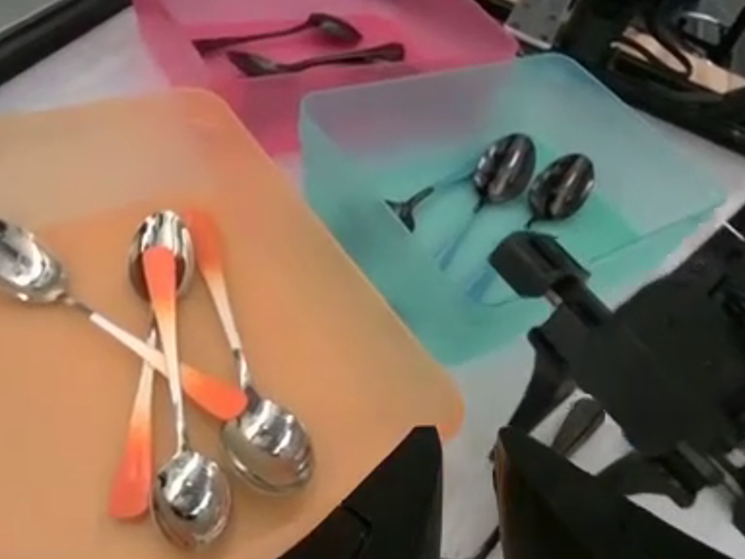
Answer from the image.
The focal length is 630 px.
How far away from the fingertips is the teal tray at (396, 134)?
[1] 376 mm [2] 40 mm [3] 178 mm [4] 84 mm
1
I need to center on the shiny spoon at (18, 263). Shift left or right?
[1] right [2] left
2
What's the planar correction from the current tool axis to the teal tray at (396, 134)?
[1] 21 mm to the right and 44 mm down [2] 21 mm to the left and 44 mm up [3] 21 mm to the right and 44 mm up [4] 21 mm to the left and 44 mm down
2
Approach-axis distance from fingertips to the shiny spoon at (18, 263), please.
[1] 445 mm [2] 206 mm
2
